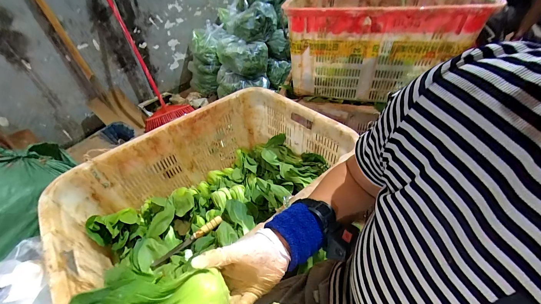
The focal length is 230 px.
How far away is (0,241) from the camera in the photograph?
59.5 centimetres

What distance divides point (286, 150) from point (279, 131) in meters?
0.088

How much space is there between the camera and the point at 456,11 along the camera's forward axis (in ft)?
2.233

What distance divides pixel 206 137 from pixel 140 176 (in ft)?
0.770

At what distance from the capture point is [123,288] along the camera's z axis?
0.895 feet

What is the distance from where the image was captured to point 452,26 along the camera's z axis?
71.5 centimetres

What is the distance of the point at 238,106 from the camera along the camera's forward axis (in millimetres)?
800

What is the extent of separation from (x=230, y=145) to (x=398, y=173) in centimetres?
70.5

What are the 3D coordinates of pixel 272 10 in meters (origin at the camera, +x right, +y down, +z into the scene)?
(0.015, -0.877, 1.433)

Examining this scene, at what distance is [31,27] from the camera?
1.097 meters

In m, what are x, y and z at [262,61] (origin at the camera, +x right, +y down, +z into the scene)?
(-0.048, -0.555, 1.412)

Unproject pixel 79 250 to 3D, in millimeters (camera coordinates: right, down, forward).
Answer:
(-416, 214, 504)

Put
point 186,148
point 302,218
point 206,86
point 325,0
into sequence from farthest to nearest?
point 206,86, point 325,0, point 186,148, point 302,218

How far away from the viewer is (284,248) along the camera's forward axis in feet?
1.036

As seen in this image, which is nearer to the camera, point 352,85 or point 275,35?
point 352,85

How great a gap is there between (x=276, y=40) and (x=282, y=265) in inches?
55.93

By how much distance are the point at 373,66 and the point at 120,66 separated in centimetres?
146.3

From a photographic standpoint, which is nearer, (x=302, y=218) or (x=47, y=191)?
(x=302, y=218)

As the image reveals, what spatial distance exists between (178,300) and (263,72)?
1.352 meters

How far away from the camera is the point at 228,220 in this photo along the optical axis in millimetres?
672

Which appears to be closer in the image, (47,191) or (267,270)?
(267,270)

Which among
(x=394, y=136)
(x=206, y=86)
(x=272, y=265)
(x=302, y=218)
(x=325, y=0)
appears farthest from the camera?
(x=206, y=86)

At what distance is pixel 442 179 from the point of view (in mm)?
197
